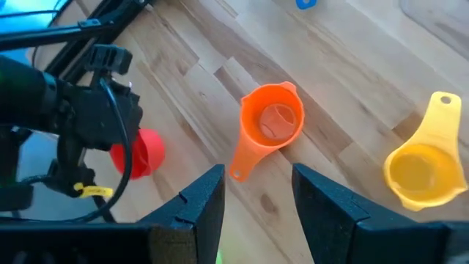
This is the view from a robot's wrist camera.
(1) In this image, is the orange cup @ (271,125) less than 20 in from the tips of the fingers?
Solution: Yes
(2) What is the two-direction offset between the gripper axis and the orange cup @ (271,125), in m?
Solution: right by 0.039; down by 0.062
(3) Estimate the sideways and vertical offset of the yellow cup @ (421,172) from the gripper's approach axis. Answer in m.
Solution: right by 0.220; down by 0.096
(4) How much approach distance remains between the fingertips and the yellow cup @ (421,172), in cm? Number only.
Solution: 16.5
